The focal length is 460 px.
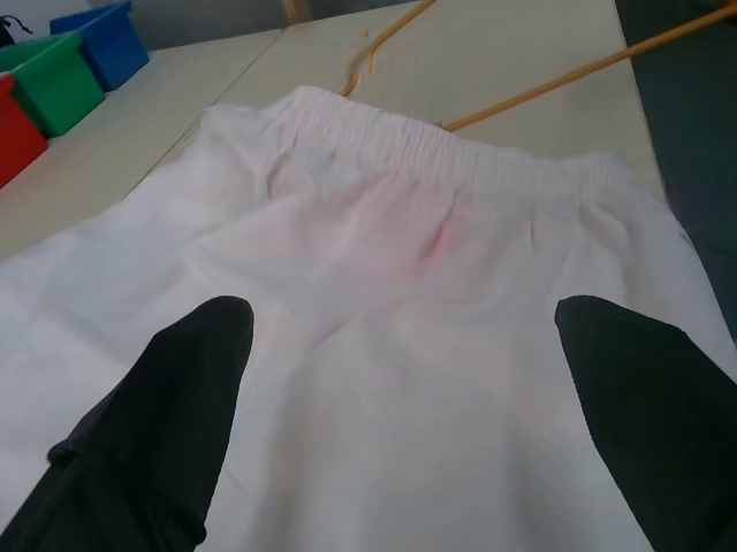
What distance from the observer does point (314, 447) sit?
0.580ft

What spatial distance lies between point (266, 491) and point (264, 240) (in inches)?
5.18

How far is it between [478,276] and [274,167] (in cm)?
14.8

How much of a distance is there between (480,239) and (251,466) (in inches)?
5.78

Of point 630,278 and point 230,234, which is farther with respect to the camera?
point 230,234

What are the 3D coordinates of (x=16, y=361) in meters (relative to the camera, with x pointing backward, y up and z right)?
(-0.241, -0.045, -0.188)

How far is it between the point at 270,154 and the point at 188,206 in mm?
63

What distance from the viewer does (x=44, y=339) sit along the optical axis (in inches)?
9.68

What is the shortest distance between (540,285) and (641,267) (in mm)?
45

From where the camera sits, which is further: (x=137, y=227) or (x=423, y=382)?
(x=137, y=227)

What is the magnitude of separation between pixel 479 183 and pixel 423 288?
78 mm

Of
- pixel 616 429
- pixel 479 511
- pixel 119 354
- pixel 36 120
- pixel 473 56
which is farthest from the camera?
pixel 36 120

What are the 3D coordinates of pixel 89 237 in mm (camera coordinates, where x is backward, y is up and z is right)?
(-301, 27, -186)

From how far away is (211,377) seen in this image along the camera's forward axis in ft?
0.253

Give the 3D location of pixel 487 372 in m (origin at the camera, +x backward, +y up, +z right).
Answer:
(-0.178, -0.037, 0.048)

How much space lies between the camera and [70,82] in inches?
21.66

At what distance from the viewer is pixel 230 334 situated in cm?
8.9

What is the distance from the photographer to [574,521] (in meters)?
0.139

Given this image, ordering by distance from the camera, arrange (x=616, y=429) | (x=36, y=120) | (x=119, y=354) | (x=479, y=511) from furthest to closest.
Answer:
1. (x=36, y=120)
2. (x=119, y=354)
3. (x=479, y=511)
4. (x=616, y=429)

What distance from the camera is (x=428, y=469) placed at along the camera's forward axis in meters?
0.160

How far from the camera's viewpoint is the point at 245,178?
0.939 feet

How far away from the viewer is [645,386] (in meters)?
0.072

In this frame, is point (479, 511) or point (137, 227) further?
point (137, 227)
